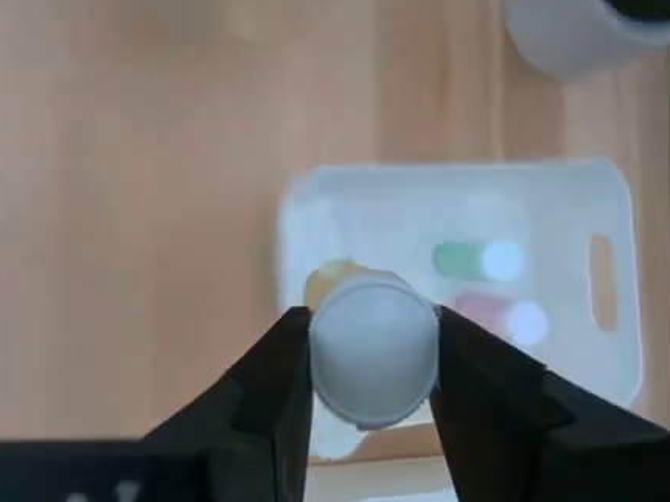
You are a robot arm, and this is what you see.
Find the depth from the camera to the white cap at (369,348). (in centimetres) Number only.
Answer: 9.3
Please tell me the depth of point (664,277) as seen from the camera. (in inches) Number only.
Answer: 15.1
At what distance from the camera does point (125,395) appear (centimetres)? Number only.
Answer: 28.3
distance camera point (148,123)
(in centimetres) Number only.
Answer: 28.8
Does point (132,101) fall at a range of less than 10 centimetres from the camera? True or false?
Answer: false
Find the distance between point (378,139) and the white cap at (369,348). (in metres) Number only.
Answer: 0.250
